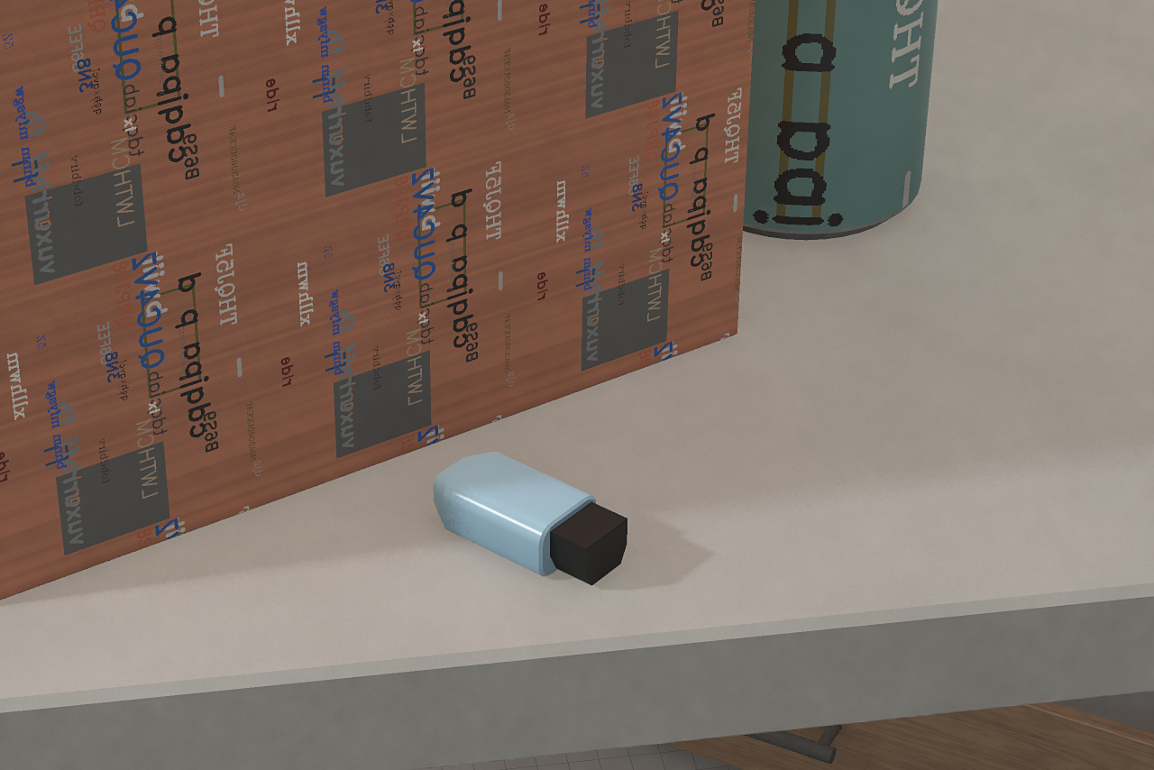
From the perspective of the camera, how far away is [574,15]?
1.903ft

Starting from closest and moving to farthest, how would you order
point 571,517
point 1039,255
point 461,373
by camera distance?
point 571,517
point 461,373
point 1039,255

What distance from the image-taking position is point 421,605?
1.851 ft

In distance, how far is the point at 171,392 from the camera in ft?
1.85

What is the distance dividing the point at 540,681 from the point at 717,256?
13.0cm

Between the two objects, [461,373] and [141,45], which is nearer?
[141,45]

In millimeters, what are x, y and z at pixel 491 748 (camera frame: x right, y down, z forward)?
(-18, 76, 564)

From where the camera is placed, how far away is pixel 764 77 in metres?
0.67

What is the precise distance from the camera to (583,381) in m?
0.63

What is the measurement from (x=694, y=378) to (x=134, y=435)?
143 mm

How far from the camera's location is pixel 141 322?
551 mm

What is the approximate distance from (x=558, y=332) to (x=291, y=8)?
117mm

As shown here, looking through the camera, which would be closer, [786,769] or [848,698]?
[848,698]

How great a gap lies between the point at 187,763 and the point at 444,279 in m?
0.12

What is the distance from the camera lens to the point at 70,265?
53.4cm

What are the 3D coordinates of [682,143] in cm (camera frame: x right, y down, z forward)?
(2.4, -5.5, 61.6)

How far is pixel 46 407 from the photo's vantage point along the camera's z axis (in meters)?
0.55
